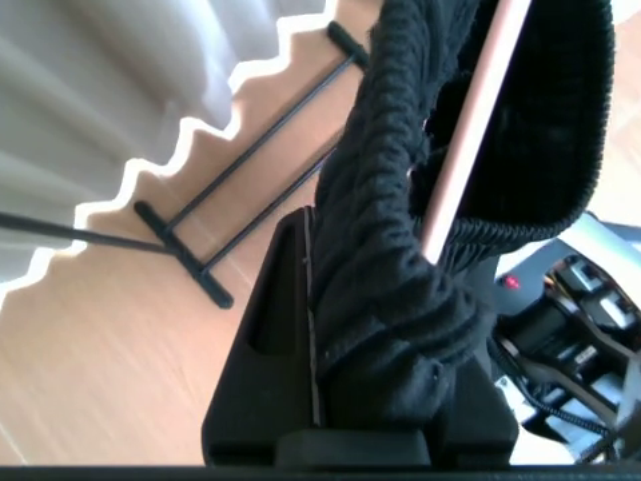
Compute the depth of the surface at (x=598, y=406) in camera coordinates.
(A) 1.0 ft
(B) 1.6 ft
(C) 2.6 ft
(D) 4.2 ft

C

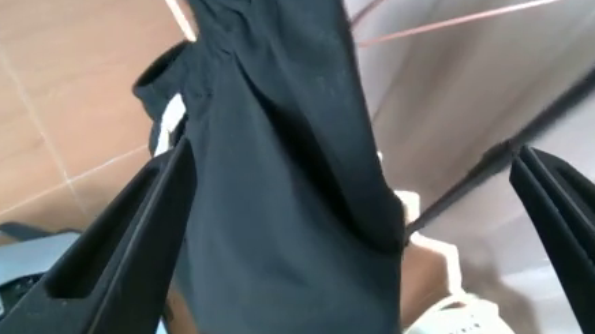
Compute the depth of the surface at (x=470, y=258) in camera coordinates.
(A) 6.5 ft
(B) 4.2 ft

B

